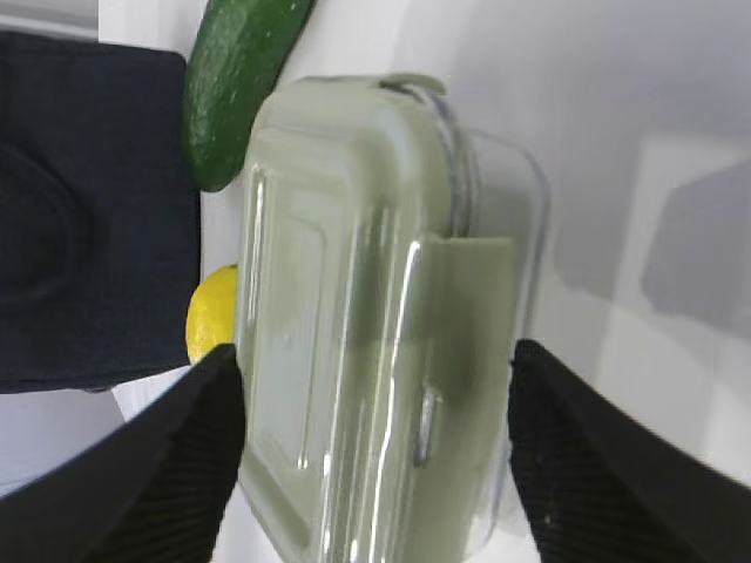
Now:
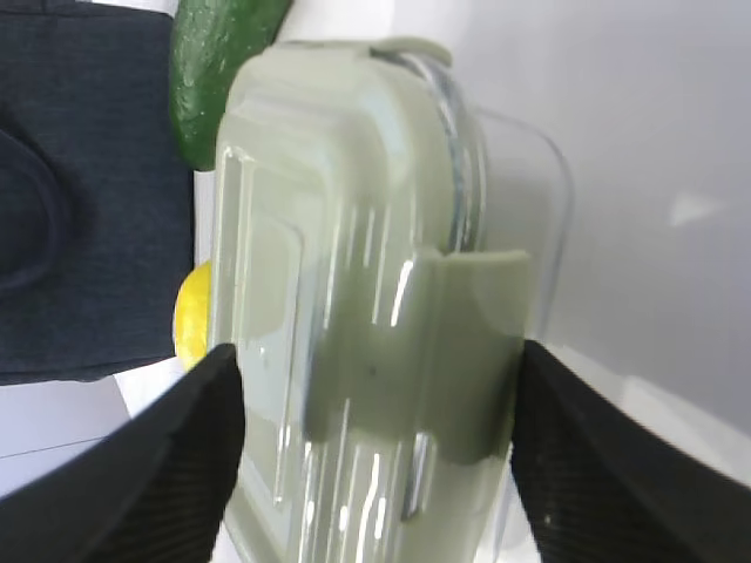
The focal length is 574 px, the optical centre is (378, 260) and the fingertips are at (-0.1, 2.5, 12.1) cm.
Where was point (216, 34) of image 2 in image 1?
[228, 70]
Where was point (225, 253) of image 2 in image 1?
[252, 255]
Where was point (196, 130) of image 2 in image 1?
[207, 154]
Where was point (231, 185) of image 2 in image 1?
[258, 196]
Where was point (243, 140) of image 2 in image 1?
[268, 157]
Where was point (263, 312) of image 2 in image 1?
[288, 301]
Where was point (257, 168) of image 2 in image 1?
[282, 180]
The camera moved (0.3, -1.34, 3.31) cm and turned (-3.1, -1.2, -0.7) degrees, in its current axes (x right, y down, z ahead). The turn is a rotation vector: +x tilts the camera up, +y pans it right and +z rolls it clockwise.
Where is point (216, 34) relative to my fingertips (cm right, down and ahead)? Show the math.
Same point in image 1: (228, 70)
Lens distortion: small
With the camera's turn undone = (228, 70) rotated by (3.1, 1.2, 0.7) degrees = (241, 34)
Shift in x = 241 - 216 = 25 px
Pixels from centre = 241 - 378 = -137 px
Depth = (focal length * move right - pixels from centre * move ahead) / shift = (574 * 0.3 - (-137) * 3.31) / 25 = (172.2 - (-453.47)) / 25 = 625.67 / 25 = 25.0 cm
Right of the camera = (x - centre x) * depth / focal length = (216 - 378) * 25.0 / 574 = -7.1 cm
Down from the camera = (y - centre y) * depth / focal length = (34 - 260) * 25.0 / 574 = -9.8 cm
From the fingertips = (right, down, depth) - fingertips = (-7.1, -9.8, 25.0) - (-0.1, 2.5, 12.1) = (-7.0, -12.3, 12.9) cm
Between the fingers? no
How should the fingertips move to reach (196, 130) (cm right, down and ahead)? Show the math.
Same point in image 1: (207, 154)
Lens distortion: small
With the camera's turn undone = (207, 154) rotated by (3.1, 1.2, 0.7) degrees = (220, 120)
Shift in x = 220 - 196 = 24 px
Pixels from centre = 220 - 378 = -158 px
Depth = (focal length * move right - pixels from centre * move ahead) / shift = (574 * 0.3 - (-158) * 3.31) / 24 = (172.2 - (-522.98)) / 24 = 695.18 / 24 = 29.0 cm
Right of the camera = (x - centre x) * depth / focal length = (196 - 378) * 29.0 / 574 = -9.2 cm
Down from the camera = (y - centre y) * depth / focal length = (130 - 260) * 29.0 / 574 = -6.6 cm
From the fingertips = (right, down, depth) - fingertips = (-9.2, -6.6, 29.0) - (-0.1, 2.5, 12.1) = (-9.1, -9.1, 16.9) cm
Between the fingers? no
